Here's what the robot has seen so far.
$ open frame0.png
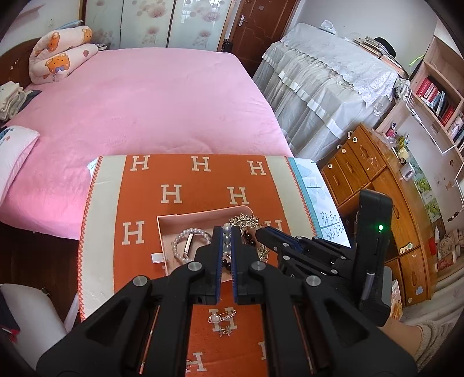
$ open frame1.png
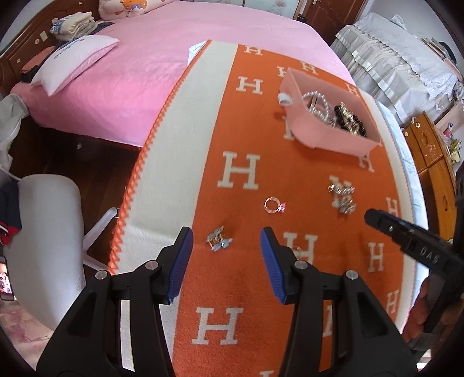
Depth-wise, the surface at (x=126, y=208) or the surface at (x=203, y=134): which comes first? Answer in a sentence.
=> It's the surface at (x=126, y=208).
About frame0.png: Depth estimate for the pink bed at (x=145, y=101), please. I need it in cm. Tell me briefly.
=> Depth: 72.2cm.
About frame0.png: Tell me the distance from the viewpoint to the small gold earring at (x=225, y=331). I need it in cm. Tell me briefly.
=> 23.1cm or so.
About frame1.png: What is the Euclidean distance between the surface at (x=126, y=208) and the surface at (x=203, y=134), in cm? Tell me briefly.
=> About 12.6cm apart.
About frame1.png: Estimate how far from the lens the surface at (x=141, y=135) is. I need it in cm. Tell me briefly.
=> 56.7cm, roughly.
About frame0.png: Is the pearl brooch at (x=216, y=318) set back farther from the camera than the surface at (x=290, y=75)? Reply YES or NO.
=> NO
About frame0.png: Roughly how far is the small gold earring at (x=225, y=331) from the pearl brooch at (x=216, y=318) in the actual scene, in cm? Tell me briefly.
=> Close to 3.2cm.
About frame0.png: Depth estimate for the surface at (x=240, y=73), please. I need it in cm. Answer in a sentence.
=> That's 118.9cm.
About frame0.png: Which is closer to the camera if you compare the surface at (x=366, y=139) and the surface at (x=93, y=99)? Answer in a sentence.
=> It looks like the surface at (x=93, y=99) is nearer.
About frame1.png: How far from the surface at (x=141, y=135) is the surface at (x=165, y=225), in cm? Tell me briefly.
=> Just about 51.7cm.
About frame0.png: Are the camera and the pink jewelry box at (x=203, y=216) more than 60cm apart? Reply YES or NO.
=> NO
